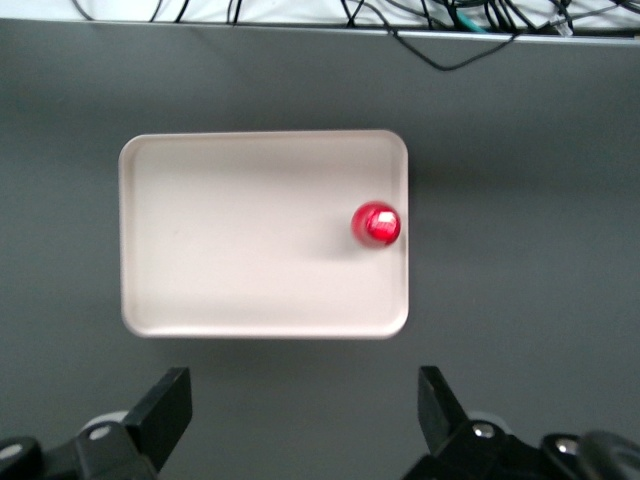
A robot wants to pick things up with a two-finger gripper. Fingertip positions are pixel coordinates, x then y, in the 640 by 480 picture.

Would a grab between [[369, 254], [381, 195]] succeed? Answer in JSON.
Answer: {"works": true}

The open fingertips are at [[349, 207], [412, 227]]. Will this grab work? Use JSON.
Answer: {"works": true}

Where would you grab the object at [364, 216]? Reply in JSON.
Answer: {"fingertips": [[348, 216], [408, 231]]}

